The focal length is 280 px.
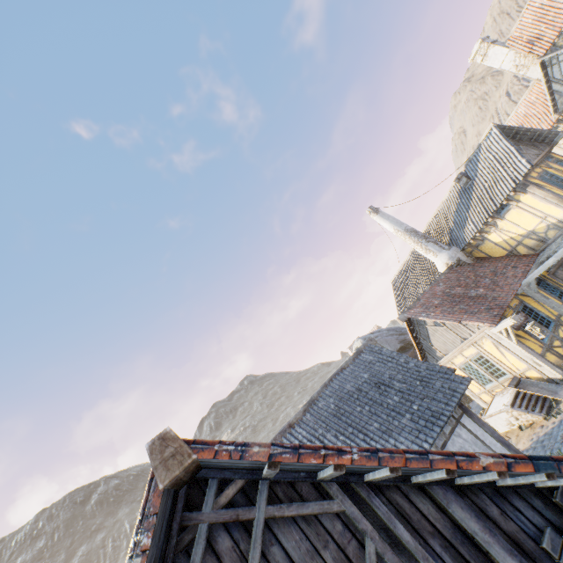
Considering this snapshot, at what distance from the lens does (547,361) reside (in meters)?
10.8

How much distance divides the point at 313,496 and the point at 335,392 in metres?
7.93

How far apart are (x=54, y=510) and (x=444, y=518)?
11349cm

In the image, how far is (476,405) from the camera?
15.7 m

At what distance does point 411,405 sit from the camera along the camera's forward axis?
28.1 feet

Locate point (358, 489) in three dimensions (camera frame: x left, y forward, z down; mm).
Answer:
(-714, 2609, 1928)

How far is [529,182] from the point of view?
13.5 m

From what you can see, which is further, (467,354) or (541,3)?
(541,3)

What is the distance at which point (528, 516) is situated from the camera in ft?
8.71

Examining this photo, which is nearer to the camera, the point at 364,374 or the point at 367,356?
the point at 364,374

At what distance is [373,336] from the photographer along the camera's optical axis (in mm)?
21578

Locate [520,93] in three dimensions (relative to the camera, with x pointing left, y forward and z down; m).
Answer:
(-61.51, 72.50, -48.37)

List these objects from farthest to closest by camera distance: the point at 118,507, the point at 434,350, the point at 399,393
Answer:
the point at 118,507
the point at 434,350
the point at 399,393

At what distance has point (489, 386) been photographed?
12.8 meters

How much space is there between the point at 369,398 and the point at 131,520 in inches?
3526

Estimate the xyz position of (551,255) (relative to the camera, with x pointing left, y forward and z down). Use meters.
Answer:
(-13.51, 14.10, -1.30)

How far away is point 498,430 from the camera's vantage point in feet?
38.2

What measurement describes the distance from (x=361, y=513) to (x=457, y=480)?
1.00 metres

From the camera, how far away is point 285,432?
30.5 feet

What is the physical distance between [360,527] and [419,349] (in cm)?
1372

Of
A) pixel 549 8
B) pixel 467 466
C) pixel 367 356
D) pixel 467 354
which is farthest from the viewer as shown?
pixel 549 8

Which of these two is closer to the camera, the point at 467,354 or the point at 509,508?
the point at 509,508

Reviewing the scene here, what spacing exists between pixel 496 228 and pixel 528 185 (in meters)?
2.49
